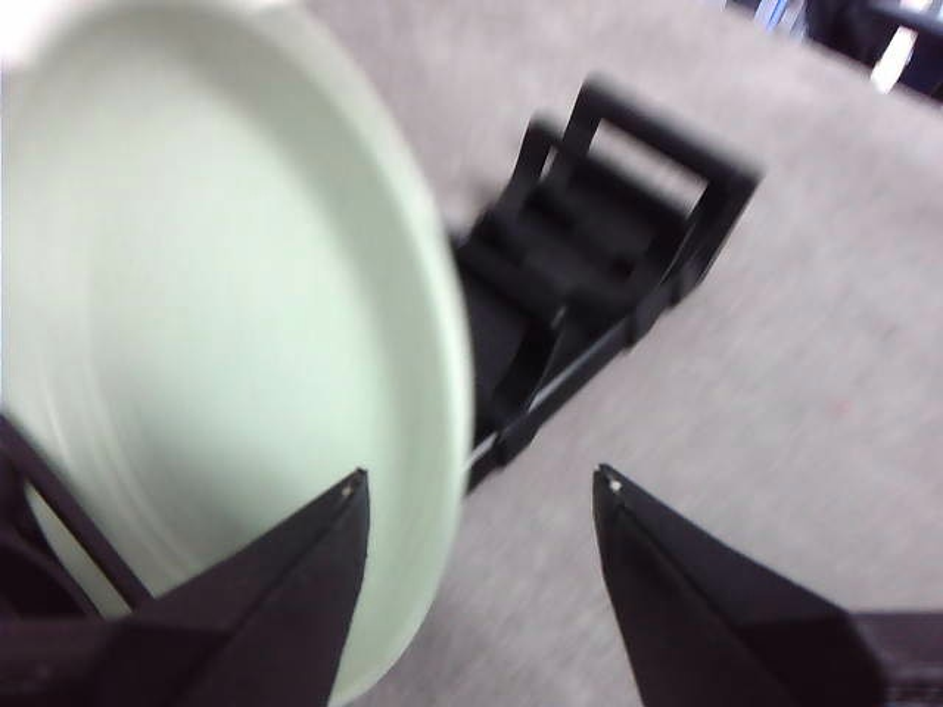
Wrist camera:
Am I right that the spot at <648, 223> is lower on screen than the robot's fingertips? No.
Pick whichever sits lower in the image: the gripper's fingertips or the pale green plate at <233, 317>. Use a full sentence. The gripper's fingertips are lower in the image.
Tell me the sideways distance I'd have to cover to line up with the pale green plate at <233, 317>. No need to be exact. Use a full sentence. The side-to-side move that centers the gripper on the pale green plate at <233, 317> is 8 centimetres left.
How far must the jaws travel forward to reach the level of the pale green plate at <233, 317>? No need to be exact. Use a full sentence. In the pointing direction, the distance still to close between the jaws and the pale green plate at <233, 317> is 8 centimetres.
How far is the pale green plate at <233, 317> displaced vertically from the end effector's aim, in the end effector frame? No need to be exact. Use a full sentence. To line the gripper up with the pale green plate at <233, 317> in its own frame, it must move 1 centimetre up.
